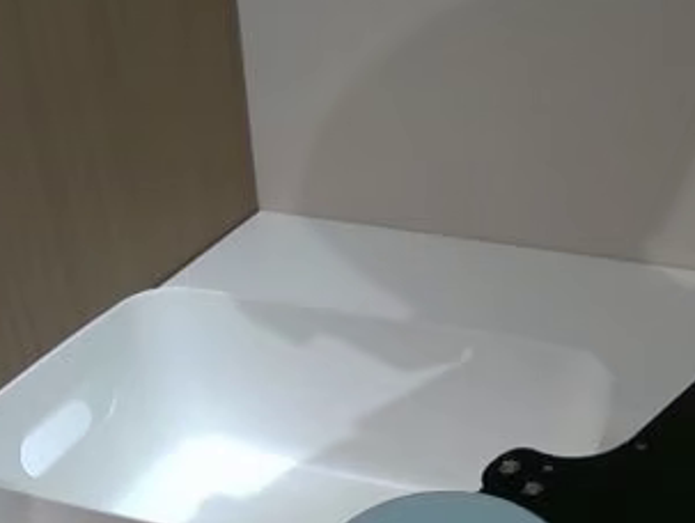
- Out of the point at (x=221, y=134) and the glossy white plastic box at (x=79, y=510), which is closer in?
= glossy white plastic box at (x=79, y=510)
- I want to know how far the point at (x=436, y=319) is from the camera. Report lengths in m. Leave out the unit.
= 0.744
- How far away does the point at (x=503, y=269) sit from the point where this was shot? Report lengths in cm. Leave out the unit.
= 81.9
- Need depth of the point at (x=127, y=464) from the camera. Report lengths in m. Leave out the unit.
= 0.569
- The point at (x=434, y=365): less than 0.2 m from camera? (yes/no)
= no
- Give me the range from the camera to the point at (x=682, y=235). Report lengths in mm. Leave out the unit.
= 782
